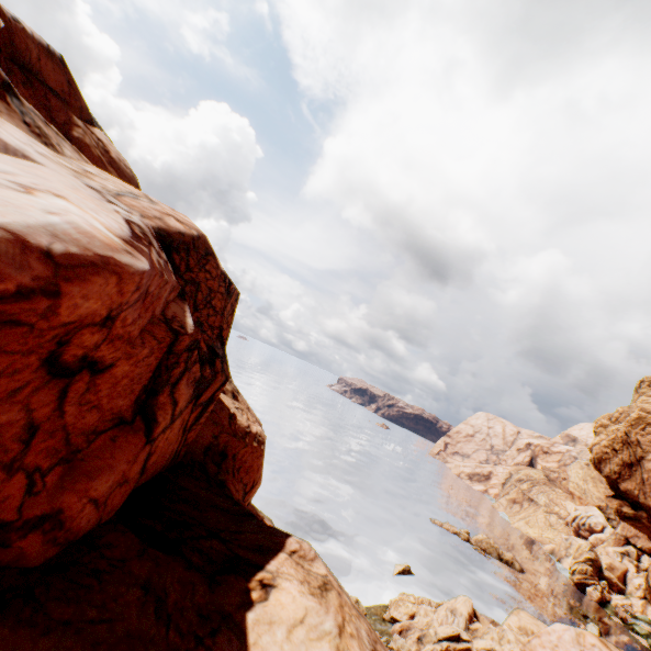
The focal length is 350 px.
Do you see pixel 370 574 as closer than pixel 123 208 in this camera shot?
No

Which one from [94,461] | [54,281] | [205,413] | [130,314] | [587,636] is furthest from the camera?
[587,636]

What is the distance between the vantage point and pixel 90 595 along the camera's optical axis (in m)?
5.99

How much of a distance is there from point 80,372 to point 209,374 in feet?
16.6

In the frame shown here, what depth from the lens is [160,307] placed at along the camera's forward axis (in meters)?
8.78

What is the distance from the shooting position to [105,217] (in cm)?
708

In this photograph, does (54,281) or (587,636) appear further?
(587,636)

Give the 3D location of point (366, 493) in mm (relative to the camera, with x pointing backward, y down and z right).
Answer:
(-67993, 32980, 7877)

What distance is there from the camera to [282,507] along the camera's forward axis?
47.6 m

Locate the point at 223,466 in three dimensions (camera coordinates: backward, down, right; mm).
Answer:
(-16927, 6882, -5006)

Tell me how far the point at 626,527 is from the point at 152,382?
103m

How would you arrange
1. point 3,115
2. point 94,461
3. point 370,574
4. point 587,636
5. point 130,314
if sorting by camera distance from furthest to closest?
point 370,574 > point 587,636 > point 3,115 > point 94,461 > point 130,314

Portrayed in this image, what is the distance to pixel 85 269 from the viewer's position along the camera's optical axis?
204 inches

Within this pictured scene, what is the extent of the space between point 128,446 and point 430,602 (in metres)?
38.6

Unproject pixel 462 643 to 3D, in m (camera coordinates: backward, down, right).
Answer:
(-27.68, 25.66, 11.02)

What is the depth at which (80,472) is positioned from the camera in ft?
22.3

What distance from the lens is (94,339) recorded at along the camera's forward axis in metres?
5.93

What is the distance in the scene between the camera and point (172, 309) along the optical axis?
9.64 metres

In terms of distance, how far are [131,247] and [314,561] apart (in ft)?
30.3

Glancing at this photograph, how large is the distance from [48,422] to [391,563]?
5116 cm

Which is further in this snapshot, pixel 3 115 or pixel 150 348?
pixel 3 115

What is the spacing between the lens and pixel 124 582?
21.8 feet

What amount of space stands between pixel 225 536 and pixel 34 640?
472 centimetres
